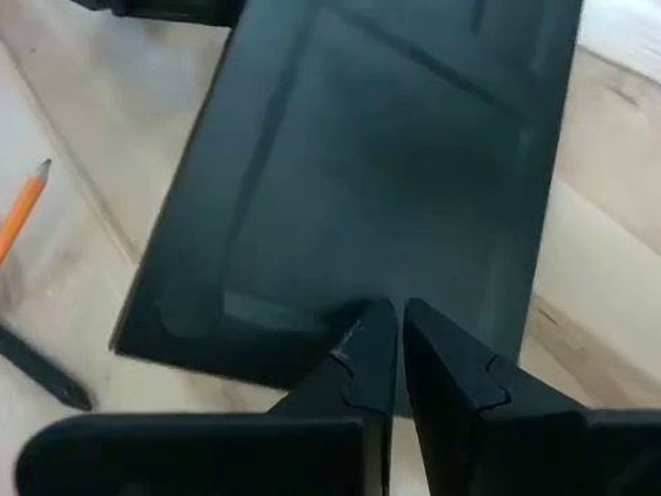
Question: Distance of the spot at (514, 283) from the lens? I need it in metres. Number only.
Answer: 0.132

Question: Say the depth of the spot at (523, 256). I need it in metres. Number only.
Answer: 0.135

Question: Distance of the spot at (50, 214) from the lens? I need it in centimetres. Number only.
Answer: 25.4

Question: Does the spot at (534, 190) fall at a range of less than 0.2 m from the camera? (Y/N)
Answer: Y

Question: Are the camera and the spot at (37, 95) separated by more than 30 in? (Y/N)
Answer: N

